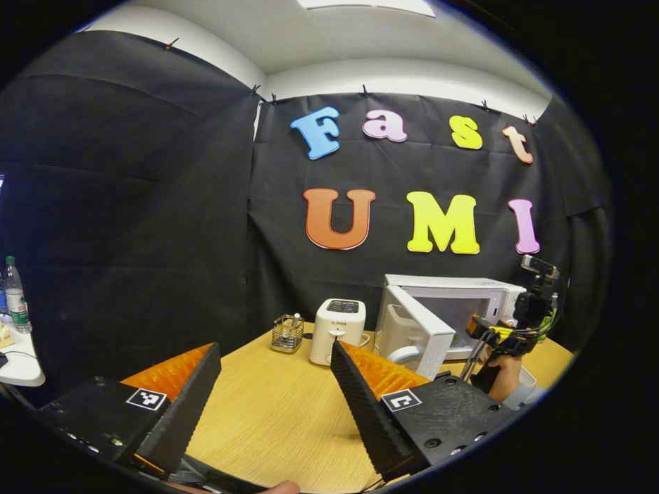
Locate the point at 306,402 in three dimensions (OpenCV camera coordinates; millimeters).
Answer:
(-23, 327, 326)

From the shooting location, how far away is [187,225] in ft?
2.209

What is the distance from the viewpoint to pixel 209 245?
2.516 ft

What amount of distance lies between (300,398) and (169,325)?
0.566 m

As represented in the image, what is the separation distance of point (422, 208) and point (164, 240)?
0.996 metres

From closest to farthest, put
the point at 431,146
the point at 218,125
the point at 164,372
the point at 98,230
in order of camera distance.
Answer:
the point at 164,372 → the point at 98,230 → the point at 218,125 → the point at 431,146

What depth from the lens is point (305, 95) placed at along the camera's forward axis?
105.0 cm

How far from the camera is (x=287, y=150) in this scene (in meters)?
1.002

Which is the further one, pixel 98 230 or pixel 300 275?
pixel 300 275

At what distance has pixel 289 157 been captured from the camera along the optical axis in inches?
39.23

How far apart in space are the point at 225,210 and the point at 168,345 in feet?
2.138

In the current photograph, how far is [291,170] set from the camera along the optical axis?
0.987m

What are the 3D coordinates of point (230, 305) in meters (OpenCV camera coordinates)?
(-0.414, 0.287, 0.865)

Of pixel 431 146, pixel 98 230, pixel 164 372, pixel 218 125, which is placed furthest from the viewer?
pixel 431 146

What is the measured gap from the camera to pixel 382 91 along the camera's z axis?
3.263 ft

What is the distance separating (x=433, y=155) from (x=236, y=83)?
1061 mm

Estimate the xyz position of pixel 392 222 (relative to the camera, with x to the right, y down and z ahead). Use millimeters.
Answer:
(265, -116, 907)

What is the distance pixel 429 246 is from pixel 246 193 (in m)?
0.837

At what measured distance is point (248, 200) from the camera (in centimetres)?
98.6

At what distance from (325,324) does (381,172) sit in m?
0.773

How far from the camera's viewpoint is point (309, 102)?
1018 mm

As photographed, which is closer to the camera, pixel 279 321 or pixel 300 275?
pixel 279 321
